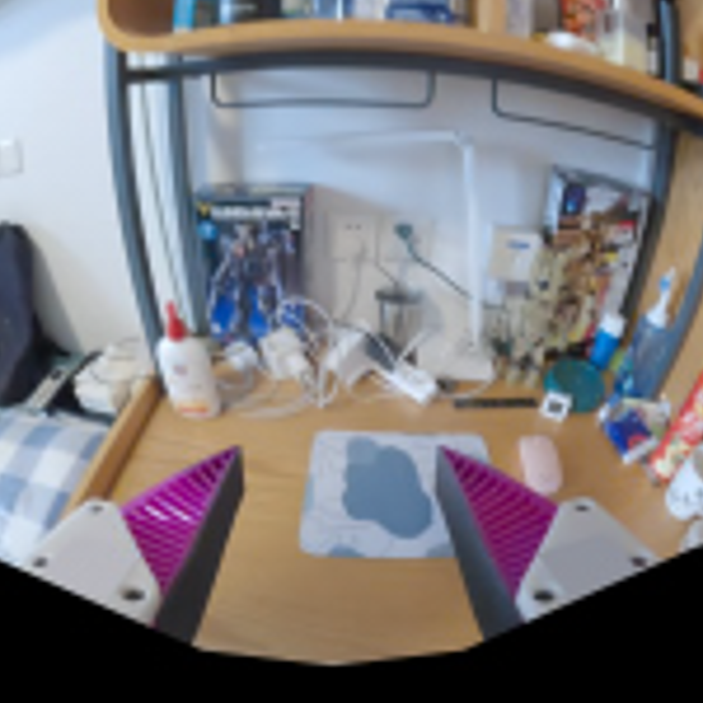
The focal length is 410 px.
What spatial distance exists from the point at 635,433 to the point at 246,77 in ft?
2.953

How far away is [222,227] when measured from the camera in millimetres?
641

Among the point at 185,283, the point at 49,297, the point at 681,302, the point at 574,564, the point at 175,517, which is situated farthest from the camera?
the point at 49,297

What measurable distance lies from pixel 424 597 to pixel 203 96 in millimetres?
831

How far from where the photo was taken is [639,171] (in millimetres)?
583

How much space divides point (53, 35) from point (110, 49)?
16.76 inches

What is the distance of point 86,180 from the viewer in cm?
67.7

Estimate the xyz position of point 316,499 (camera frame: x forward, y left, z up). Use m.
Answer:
(0.535, 0.046, -0.203)

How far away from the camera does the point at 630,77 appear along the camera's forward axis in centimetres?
29.0

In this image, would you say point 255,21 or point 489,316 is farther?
point 489,316

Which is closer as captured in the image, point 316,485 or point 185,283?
point 316,485

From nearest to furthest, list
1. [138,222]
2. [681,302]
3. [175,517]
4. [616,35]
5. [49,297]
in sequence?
[175,517]
[616,35]
[138,222]
[681,302]
[49,297]

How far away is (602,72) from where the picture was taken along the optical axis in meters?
0.296

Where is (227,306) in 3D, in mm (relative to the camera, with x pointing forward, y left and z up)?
(742, 232, 80)

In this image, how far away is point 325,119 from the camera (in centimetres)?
60.1

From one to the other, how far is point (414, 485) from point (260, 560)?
23.4 centimetres

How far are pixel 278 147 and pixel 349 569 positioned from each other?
65.4 cm

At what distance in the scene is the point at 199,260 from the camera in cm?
70.8

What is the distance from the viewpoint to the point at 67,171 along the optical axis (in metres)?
0.662

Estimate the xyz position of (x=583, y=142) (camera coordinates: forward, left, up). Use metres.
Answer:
(0.574, -0.422, 0.352)

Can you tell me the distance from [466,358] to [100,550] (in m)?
0.724

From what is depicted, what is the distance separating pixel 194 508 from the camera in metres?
0.108

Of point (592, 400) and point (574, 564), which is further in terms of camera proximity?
point (592, 400)
